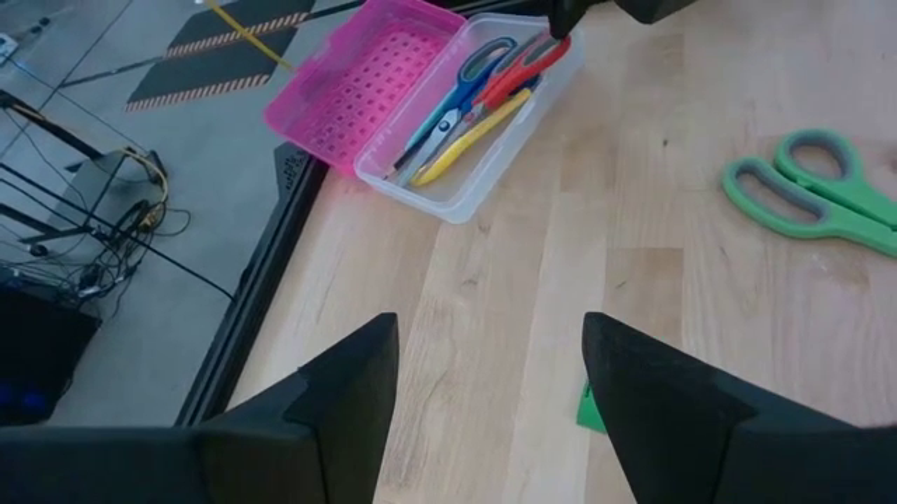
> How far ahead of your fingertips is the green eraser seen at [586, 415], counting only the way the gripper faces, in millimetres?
The green eraser seen at [586, 415]: 124 mm.
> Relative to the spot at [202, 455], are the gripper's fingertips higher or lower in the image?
In the image, the gripper's fingertips appear higher than the spot at [202, 455].
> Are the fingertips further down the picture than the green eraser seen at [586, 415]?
No.
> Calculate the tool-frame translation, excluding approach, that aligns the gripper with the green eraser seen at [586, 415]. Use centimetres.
The gripper should go 6.9 cm to the right and 12.5 cm down.
